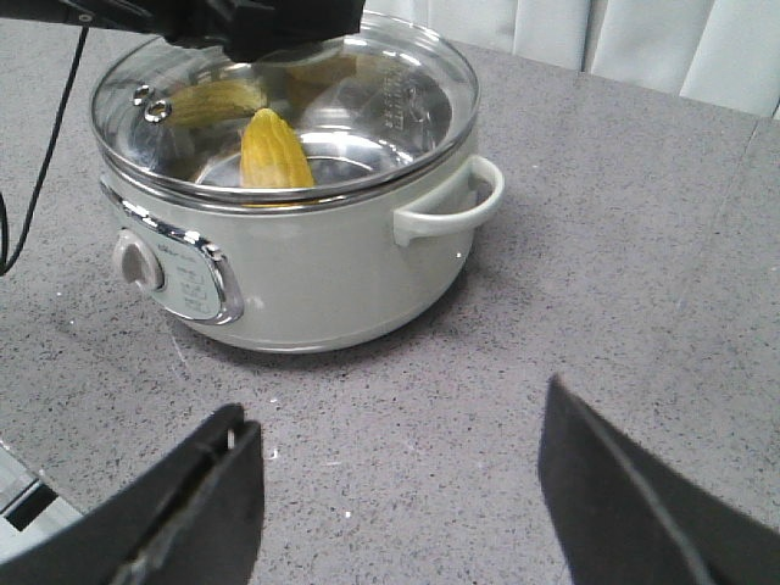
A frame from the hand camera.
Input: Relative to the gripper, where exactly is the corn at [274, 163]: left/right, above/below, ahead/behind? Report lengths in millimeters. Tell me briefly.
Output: 80 millimeters to the left, 2 millimeters up and 304 millimeters forward, relative to the hand.
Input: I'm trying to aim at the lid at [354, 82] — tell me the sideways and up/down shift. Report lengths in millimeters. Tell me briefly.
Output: Shift it 31 millimeters to the left and 50 millimeters up.
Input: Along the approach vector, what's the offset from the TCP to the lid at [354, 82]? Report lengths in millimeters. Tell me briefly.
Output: Close to 392 millimeters.
